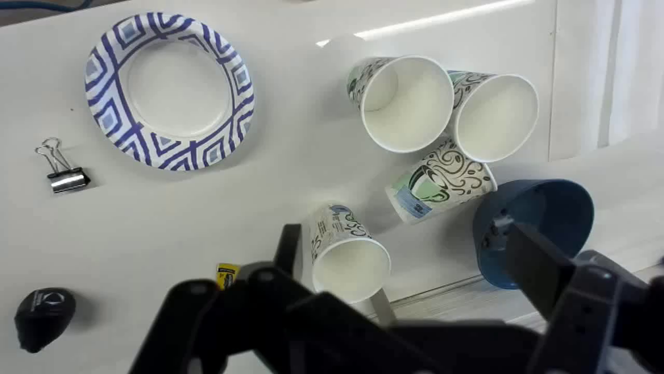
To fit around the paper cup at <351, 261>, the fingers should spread 3.2 in.
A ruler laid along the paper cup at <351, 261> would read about 4.7 in.
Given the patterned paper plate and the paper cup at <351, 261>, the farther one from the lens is the paper cup.
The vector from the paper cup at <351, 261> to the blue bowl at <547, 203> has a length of 12.6 in.
